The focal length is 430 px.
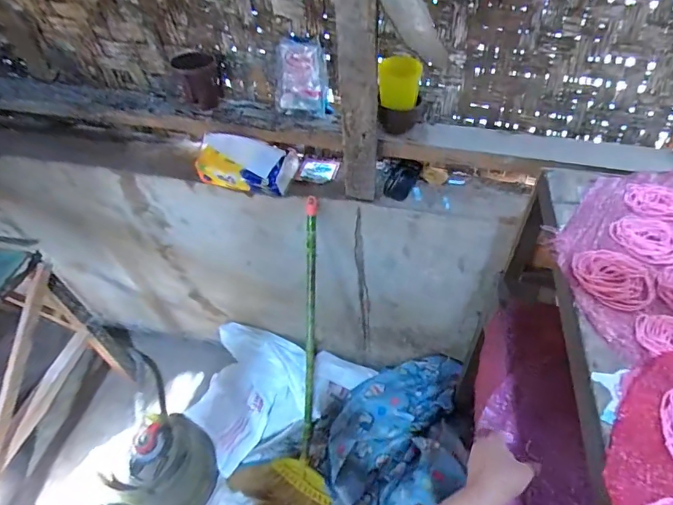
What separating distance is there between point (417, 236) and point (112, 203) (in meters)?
0.737

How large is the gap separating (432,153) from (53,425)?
1.389 m

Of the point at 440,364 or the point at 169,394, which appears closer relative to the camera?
the point at 440,364

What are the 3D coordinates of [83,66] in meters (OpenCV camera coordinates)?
(-0.508, -0.378, 0.938)

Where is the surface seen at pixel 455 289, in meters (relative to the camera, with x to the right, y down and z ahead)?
(0.292, 0.090, 1.031)

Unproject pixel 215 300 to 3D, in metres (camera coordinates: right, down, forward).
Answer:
(-0.347, 0.141, 1.311)

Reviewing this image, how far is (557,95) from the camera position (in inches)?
30.90

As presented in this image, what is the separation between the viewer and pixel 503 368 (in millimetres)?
658

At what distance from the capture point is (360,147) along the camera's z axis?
0.775 metres

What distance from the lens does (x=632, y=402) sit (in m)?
0.373

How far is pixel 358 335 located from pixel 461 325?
30.8cm

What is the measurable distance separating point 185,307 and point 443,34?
1.119 m

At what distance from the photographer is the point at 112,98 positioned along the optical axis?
95.0 centimetres

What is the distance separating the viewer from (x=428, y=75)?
82.2 centimetres

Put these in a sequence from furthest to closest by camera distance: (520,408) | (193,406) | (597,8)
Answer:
(193,406) → (597,8) → (520,408)

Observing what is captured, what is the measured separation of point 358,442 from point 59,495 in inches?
31.49

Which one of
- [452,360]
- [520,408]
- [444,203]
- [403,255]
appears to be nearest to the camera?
[520,408]

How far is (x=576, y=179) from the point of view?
0.583 m

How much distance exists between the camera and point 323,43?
2.610ft

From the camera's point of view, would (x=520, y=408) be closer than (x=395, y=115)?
Yes

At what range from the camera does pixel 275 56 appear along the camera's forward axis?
84.5 cm

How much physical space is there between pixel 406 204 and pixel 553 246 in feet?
1.332
